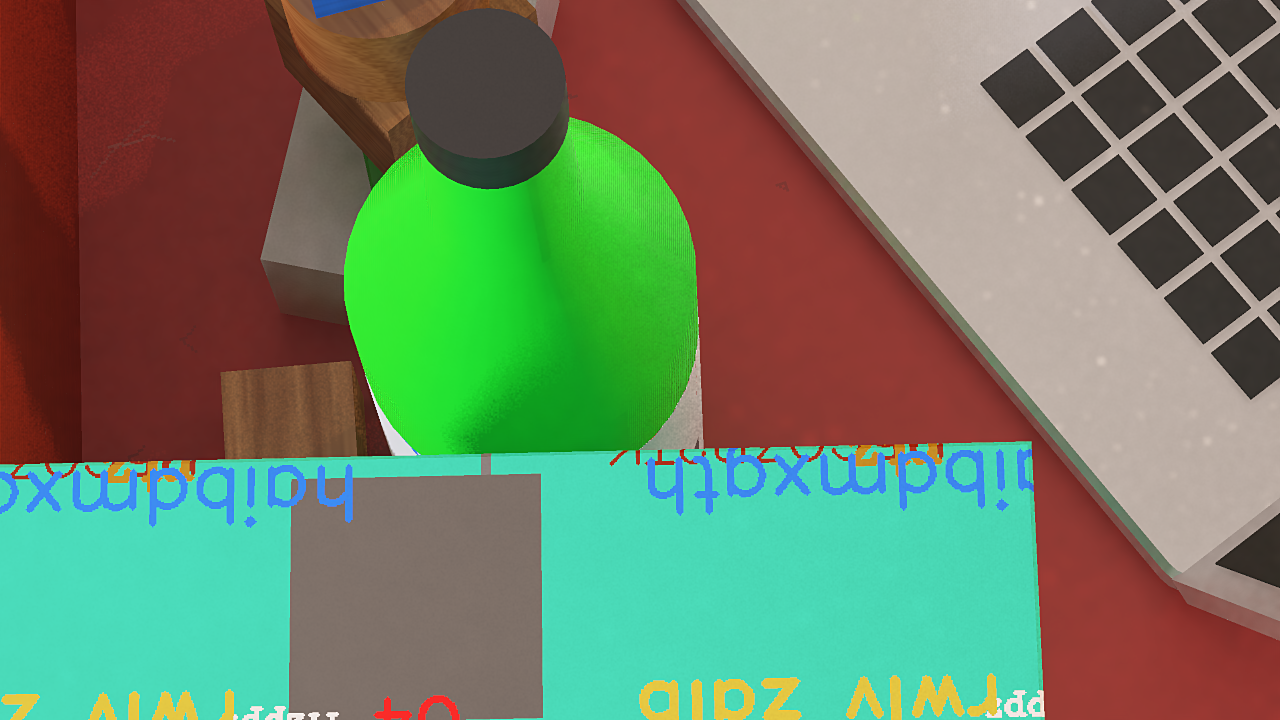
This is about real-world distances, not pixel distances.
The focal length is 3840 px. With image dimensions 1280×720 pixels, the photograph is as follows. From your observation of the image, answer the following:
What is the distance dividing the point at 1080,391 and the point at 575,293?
9.78 inches

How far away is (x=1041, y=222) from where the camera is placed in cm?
100.9

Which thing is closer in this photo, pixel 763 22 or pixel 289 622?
pixel 289 622

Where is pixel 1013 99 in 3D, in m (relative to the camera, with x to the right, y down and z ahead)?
(0.099, -0.069, 1.019)

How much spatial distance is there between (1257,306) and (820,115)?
12.5 centimetres

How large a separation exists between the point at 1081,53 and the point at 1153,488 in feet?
0.40

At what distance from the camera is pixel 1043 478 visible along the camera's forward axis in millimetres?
1001

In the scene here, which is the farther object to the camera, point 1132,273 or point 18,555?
point 1132,273

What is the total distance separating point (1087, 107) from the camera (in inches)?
40.09

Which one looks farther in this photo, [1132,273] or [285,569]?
[1132,273]

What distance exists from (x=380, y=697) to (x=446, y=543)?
30 millimetres

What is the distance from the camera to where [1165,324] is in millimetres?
1000

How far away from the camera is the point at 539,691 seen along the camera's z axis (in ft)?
2.21

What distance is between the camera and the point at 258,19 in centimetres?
104.5

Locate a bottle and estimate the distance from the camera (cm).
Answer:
(520, 266), 77.0 cm

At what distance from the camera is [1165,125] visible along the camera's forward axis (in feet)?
3.33

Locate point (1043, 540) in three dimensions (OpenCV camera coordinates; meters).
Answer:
(0.105, 0.047, 0.997)

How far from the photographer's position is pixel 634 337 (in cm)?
80.5
